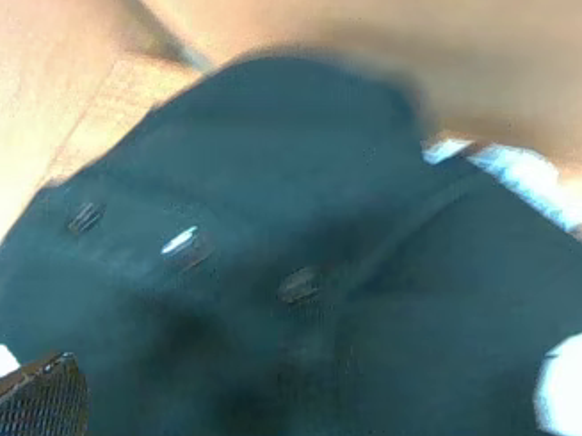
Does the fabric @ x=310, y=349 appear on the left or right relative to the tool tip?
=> left
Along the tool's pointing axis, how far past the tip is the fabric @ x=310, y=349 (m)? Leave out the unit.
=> 0.049
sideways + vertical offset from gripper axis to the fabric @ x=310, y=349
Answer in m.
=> left by 0.014, down by 0.037
